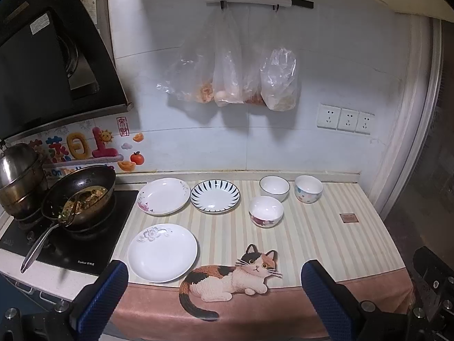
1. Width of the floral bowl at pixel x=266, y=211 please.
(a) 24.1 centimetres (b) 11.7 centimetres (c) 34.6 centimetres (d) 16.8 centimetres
b
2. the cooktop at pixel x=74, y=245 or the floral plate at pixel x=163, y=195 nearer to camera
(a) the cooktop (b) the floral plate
a
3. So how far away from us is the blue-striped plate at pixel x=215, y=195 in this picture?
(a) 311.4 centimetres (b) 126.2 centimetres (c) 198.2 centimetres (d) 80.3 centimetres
d
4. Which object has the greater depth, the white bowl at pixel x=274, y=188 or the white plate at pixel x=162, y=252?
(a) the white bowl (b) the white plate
a
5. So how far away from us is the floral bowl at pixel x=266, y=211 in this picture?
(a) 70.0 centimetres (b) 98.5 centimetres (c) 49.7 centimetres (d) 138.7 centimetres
a
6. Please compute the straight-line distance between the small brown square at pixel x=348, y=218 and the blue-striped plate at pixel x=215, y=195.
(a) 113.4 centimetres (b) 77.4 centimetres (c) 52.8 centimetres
c
